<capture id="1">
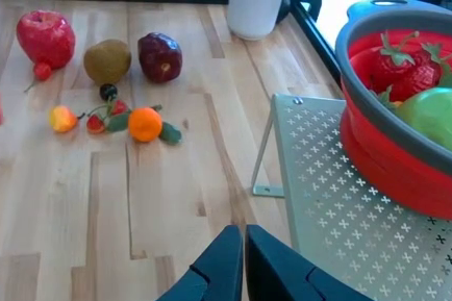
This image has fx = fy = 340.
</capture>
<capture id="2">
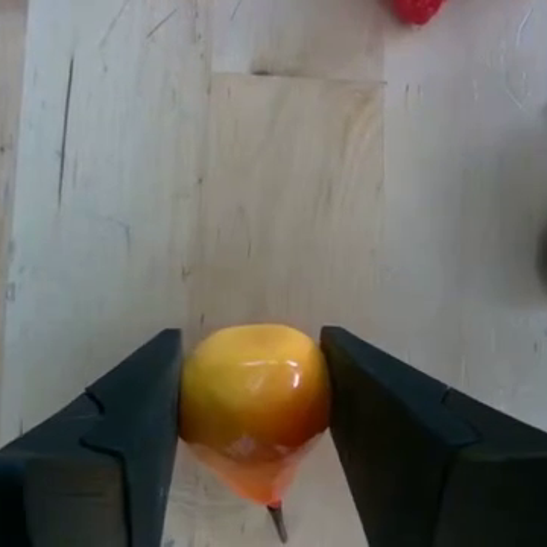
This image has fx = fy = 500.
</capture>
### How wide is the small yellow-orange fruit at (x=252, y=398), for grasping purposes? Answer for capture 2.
26mm.

